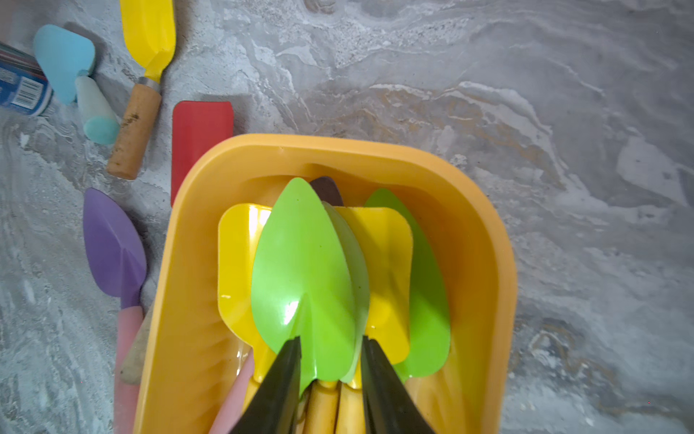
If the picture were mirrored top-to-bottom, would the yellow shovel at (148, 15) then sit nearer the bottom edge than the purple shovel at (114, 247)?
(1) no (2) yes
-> 2
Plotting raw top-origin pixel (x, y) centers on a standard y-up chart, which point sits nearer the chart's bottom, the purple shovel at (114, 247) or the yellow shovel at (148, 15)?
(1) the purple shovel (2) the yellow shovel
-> 2
